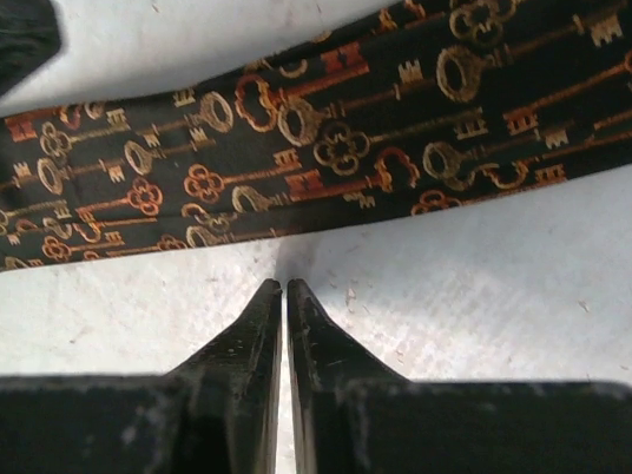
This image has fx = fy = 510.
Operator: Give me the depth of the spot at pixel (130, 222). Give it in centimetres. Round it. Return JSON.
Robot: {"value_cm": 14}
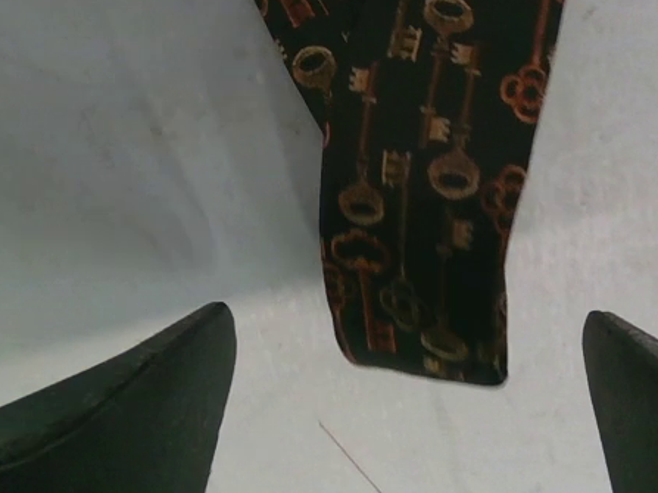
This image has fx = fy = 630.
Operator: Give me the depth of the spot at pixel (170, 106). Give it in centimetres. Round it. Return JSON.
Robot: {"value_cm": 15}
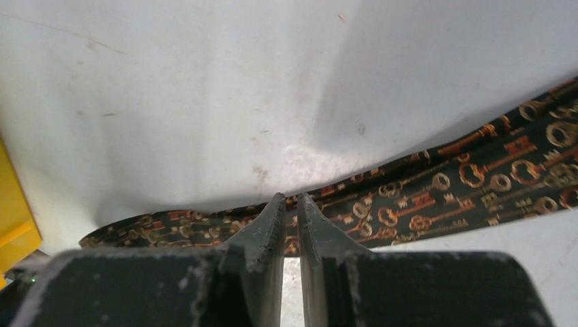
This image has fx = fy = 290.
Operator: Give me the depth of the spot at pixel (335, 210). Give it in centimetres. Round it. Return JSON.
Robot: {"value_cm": 17}
